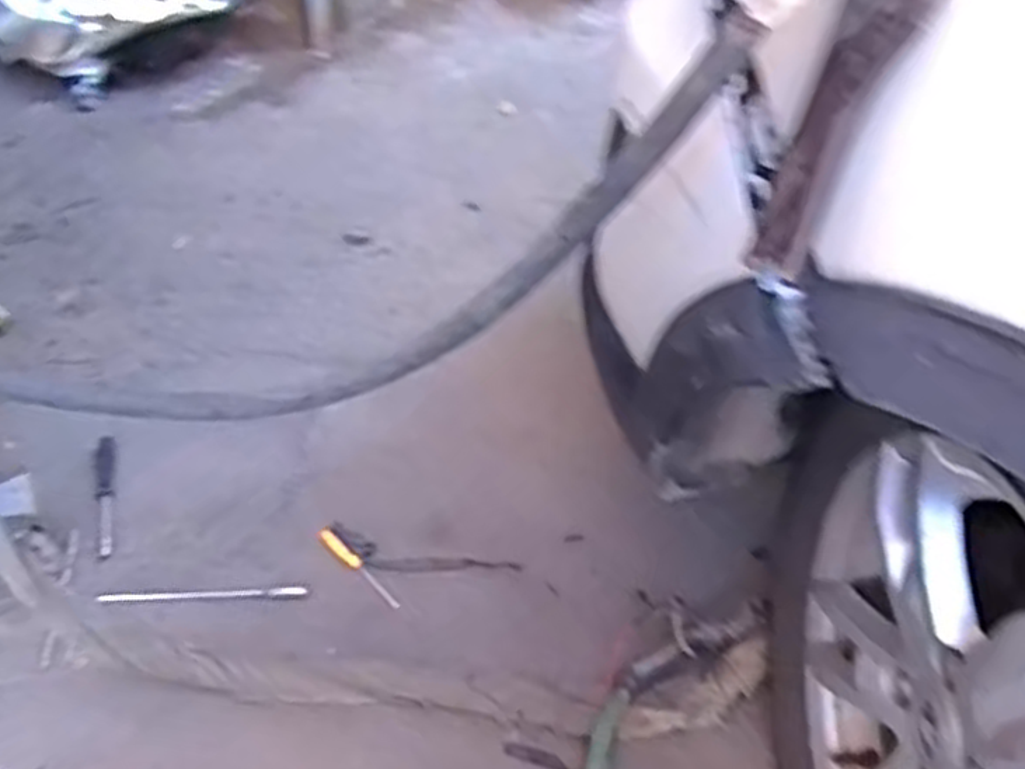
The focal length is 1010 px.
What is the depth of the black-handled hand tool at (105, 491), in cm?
124.0
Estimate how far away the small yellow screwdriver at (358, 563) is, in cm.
113.7
